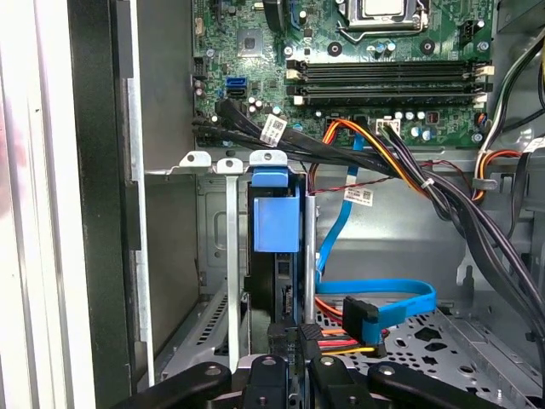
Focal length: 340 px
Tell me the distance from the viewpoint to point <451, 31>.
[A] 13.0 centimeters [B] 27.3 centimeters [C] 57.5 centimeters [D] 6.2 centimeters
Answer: [B]
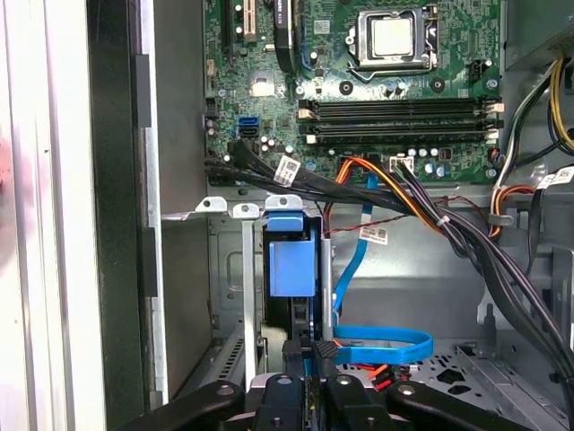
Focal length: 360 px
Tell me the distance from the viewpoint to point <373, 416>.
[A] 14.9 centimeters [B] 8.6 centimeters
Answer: [B]
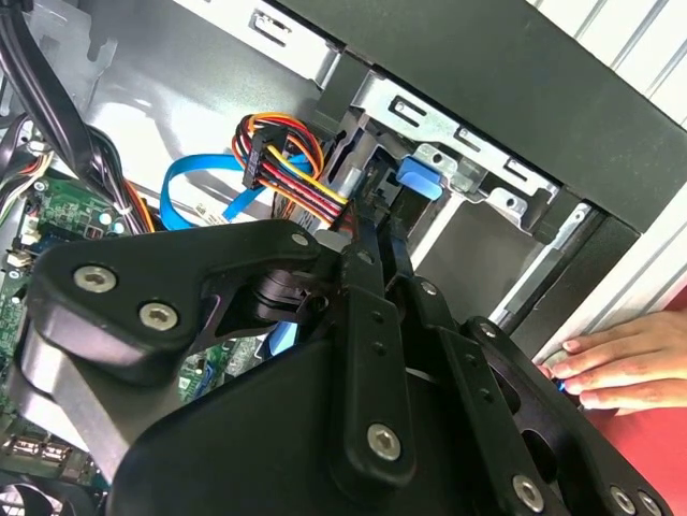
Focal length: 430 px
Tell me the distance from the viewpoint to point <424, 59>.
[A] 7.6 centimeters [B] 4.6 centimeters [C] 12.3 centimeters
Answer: [C]
